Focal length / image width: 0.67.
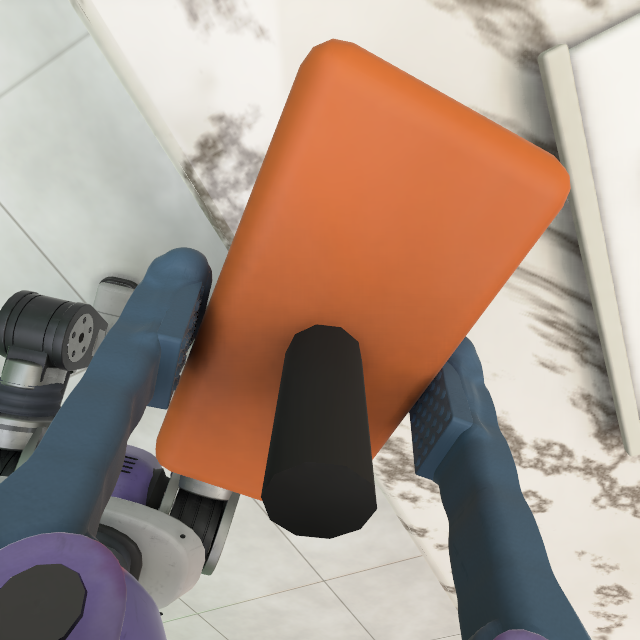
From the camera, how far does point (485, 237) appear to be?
0.096 meters

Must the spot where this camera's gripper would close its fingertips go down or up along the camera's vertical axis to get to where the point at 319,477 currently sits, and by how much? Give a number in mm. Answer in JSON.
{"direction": "down", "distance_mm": 22}

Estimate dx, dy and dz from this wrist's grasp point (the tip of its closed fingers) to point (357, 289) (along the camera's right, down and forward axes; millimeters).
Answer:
(10, -11, -33)

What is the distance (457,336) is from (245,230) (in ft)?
0.191

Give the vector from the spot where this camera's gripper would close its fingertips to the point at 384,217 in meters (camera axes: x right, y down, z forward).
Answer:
(0.016, -0.026, -0.041)

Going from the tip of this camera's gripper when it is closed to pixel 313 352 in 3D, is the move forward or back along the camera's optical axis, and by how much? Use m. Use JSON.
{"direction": "back", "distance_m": 0.039}

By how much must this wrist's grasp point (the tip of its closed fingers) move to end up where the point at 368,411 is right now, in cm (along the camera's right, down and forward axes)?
(1.5, 2.1, -1.4)

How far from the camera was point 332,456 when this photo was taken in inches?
2.80

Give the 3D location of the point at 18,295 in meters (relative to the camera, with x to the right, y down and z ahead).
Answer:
(-0.515, -0.042, 0.742)

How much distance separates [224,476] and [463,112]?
11.8cm

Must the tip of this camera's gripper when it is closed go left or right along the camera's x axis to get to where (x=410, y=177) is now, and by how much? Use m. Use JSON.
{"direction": "right", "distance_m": 0.020}

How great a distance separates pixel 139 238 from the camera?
1.014 meters

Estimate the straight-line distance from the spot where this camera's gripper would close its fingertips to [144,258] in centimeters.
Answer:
100.6

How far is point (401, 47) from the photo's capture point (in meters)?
0.188

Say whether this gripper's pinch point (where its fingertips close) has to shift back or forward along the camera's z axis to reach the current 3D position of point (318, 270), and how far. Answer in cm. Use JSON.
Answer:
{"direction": "back", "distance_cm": 3.5}

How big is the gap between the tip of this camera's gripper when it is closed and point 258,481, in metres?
0.050

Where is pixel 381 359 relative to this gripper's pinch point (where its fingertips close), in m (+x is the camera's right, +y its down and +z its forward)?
(0.018, 0.006, -0.023)

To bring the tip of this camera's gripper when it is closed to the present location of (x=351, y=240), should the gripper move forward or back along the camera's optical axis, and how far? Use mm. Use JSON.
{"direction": "back", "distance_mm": 39}

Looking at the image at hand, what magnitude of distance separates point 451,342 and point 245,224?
59 mm

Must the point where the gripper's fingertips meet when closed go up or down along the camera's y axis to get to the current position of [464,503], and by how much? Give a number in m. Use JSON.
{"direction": "down", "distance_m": 0.036}
